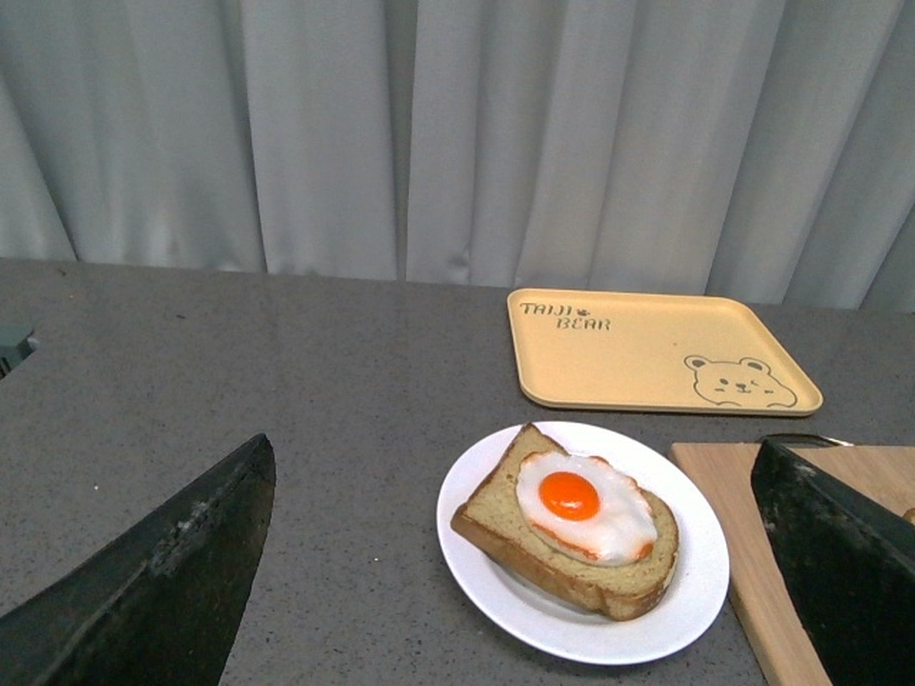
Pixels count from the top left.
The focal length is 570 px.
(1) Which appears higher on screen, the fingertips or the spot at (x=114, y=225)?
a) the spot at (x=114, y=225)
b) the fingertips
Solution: a)
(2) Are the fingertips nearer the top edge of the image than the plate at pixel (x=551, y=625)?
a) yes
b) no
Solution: a)
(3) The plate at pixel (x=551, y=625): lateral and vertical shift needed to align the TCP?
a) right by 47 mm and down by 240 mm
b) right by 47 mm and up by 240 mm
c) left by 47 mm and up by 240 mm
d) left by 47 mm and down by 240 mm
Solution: a)
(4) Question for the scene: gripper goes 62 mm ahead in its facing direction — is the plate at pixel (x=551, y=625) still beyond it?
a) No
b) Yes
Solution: b)
